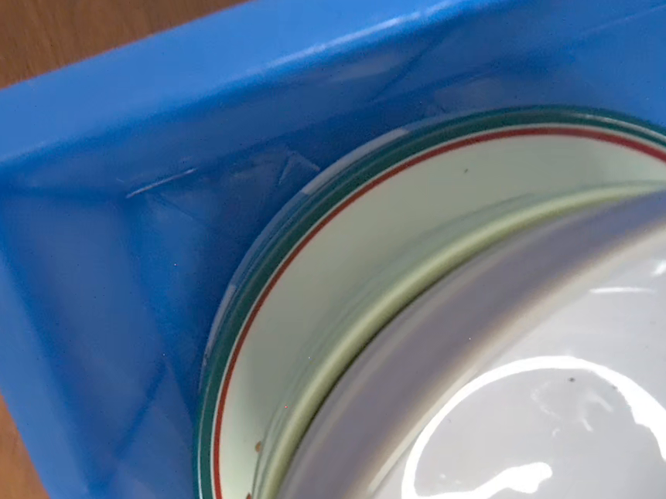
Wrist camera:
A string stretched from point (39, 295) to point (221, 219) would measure 9.3 cm.
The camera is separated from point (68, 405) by 10.0 cm.
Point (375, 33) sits 10.4 cm from the camera.
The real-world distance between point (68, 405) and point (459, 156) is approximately 11.9 cm.
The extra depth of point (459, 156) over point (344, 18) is 5.6 cm.
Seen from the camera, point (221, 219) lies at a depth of 19.1 cm.
